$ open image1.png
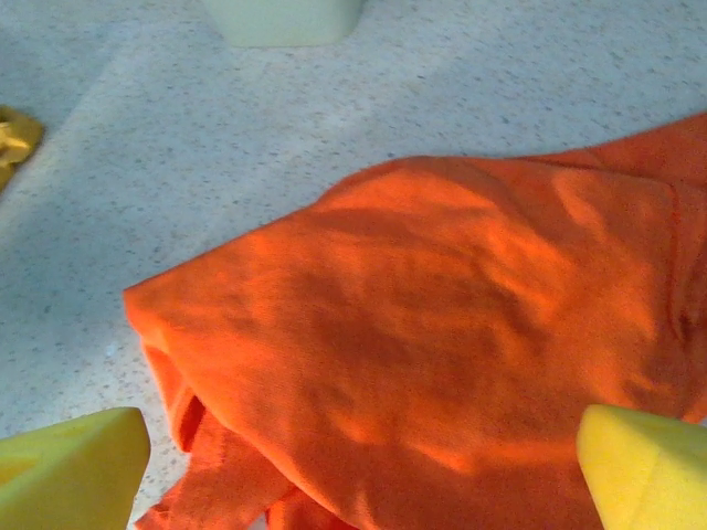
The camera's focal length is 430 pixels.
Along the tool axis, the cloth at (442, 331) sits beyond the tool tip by 8.7 centimeters.
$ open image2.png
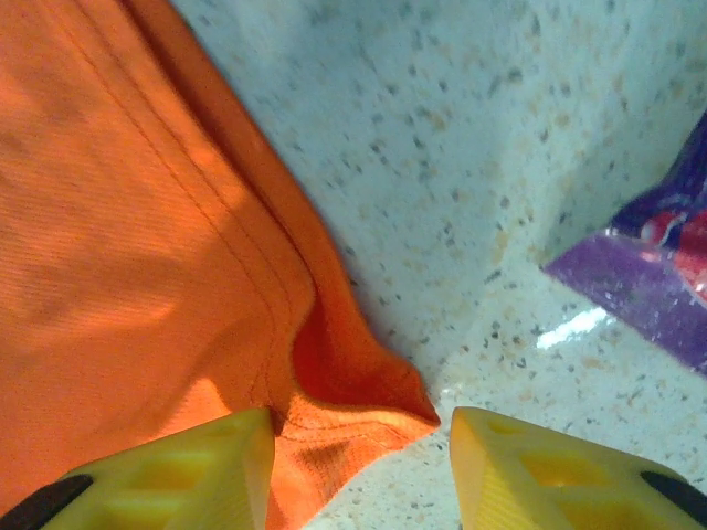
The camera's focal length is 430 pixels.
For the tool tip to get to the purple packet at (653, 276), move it 5.9 centimeters to the right, 3.2 centimeters up and 1.0 centimeters forward.
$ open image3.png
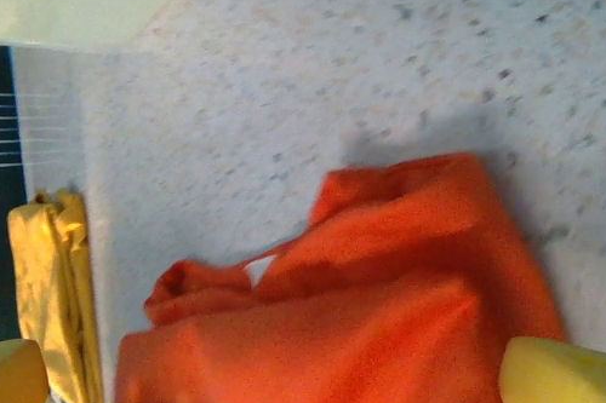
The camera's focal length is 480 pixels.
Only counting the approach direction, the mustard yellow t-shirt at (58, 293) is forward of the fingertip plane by 28.8 centimeters.
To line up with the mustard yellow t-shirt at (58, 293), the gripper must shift left.
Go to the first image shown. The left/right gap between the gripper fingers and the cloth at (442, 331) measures 3.6 centimeters to the right.
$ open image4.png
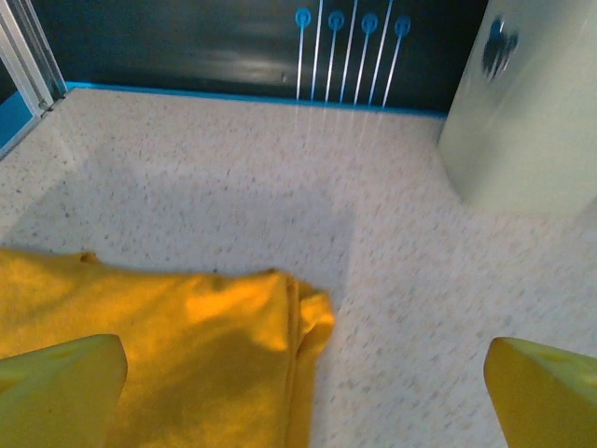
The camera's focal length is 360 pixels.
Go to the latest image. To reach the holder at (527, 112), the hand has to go right.
